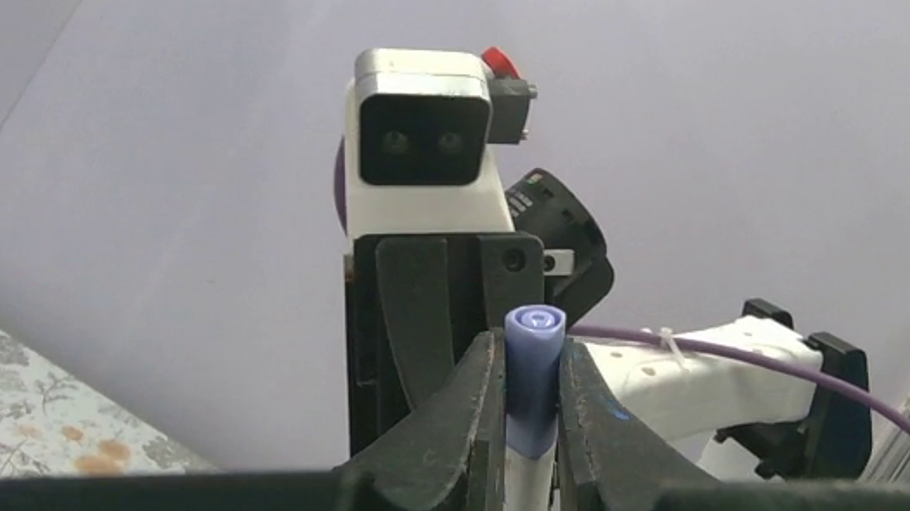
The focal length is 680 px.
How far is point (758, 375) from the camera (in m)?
0.404
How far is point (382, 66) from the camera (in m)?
0.218
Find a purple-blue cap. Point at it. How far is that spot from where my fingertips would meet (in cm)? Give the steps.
Where the fingertips would meet: pixel (533, 357), depth ≈ 14.9 cm
Purple-blue cap: pixel (536, 328), depth ≈ 13.4 cm
Ahead = object depth - fingertip depth = 13.4 - 14.9 = -1.5 cm
Right of the fingertips ≈ 0.1 cm
Down from the fingertips ≈ -0.7 cm
Total distance = √(ahead² + right² + down²) = √((-1.5)² + 0.1² + (-0.7)²) = 1.7 cm
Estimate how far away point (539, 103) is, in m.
0.750
